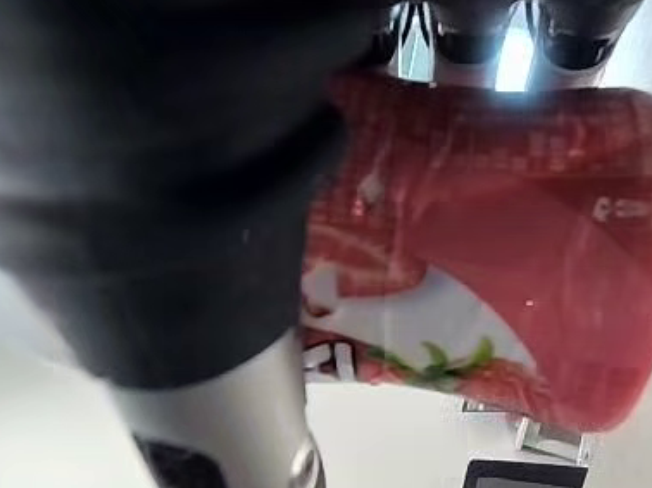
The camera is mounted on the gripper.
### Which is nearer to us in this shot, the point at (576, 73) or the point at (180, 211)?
the point at (180, 211)

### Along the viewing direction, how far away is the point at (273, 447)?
7.7 centimetres

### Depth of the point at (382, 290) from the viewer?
9.0 centimetres

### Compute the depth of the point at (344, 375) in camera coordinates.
9.9 centimetres

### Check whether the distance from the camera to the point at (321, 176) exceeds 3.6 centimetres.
yep

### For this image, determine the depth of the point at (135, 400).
6.9 centimetres

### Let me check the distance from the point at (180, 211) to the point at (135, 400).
2.9 centimetres

